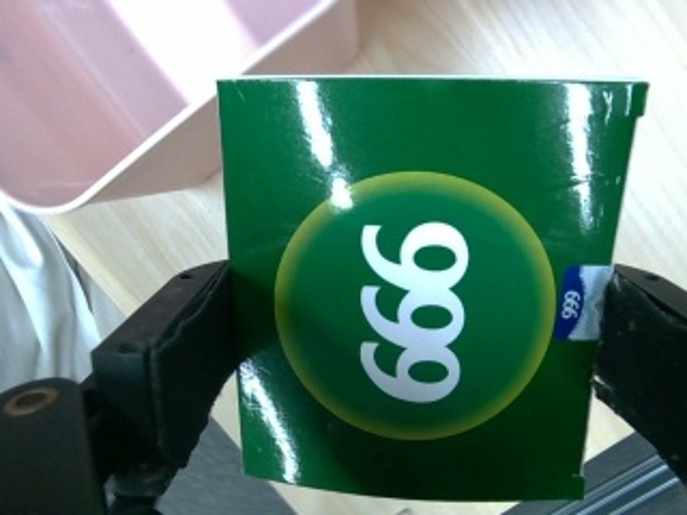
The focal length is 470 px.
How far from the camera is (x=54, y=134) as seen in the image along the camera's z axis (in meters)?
0.229

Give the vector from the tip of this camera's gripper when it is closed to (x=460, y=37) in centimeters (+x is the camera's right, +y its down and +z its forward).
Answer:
(5.3, -13.4, 15.5)

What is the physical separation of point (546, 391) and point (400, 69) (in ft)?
0.756

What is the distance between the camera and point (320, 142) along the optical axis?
0.081m

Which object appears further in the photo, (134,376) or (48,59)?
(48,59)

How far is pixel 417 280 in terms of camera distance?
85 mm

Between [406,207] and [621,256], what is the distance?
256 mm

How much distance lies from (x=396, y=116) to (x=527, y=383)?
2.16 inches

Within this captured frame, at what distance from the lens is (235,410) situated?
32.1 centimetres

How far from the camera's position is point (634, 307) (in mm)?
76

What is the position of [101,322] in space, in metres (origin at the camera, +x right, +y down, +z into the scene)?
(-0.194, 0.053, 0.386)

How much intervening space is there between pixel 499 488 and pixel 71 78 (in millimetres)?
311

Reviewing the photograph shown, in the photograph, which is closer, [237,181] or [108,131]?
[237,181]

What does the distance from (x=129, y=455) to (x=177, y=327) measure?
19mm

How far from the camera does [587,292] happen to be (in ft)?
0.269

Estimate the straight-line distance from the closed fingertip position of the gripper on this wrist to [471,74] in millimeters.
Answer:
204

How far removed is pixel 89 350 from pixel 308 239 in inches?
14.69

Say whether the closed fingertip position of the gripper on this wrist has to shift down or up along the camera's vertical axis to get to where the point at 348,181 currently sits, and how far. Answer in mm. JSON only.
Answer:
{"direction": "up", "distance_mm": 20}

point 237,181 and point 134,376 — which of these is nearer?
point 134,376

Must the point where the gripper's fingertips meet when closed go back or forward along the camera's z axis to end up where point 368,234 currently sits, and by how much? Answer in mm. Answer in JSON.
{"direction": "back", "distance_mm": 28}

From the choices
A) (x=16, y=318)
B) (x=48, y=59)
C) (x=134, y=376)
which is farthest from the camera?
(x=16, y=318)

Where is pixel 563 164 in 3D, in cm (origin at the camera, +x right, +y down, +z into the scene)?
(3.7, -1.6, 7.7)

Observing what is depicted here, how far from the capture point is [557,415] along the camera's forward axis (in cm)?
8.8

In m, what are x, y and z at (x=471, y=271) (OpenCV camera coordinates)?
(0.023, 0.002, 0.083)

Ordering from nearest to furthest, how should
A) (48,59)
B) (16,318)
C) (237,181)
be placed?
1. (237,181)
2. (48,59)
3. (16,318)

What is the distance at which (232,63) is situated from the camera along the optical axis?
0.278m

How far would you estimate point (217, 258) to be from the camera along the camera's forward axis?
0.304 meters
